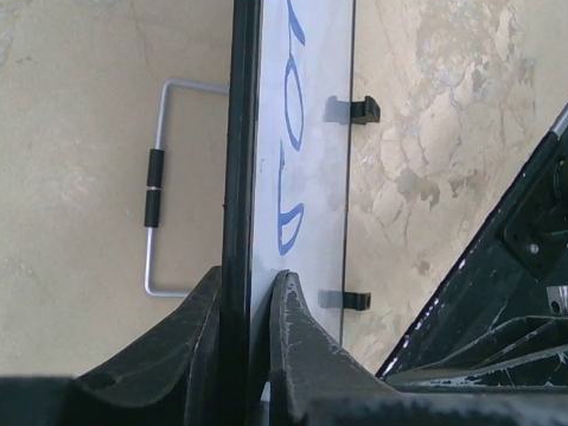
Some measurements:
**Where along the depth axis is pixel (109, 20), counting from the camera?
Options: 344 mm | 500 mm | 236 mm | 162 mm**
344 mm

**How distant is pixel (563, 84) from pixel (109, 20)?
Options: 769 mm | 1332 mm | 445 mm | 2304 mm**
445 mm

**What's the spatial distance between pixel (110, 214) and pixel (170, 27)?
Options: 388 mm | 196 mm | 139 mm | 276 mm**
139 mm

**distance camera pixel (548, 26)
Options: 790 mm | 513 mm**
513 mm

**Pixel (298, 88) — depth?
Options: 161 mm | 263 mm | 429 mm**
161 mm

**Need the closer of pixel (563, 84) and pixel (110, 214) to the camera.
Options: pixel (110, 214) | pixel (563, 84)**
pixel (110, 214)

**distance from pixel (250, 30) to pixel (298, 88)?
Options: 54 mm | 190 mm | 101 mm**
54 mm

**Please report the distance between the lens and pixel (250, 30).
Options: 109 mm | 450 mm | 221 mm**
109 mm

